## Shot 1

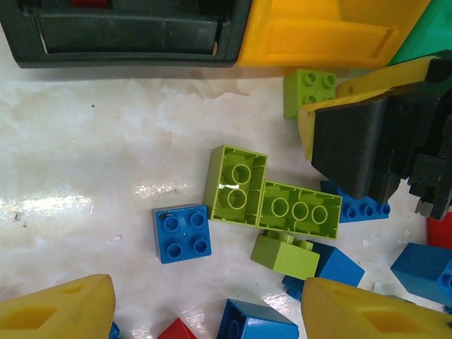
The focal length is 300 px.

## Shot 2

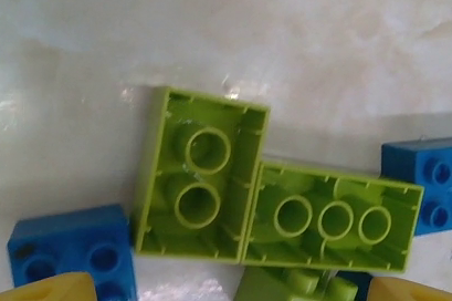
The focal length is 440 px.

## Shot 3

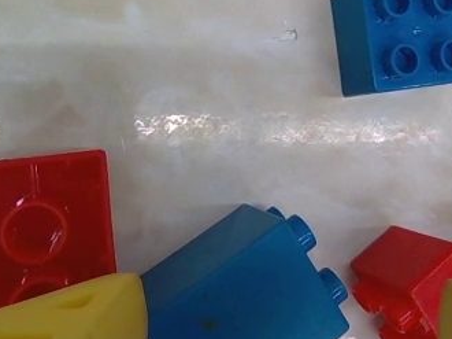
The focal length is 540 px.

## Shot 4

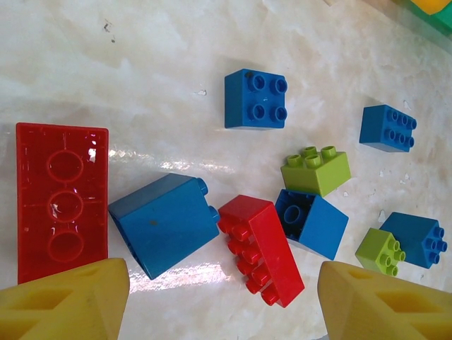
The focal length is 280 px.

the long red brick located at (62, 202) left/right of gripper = left
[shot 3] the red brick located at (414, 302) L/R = right
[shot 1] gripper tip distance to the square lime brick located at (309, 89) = 17.0 cm
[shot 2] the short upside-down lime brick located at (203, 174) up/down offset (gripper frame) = 0.5 cm up
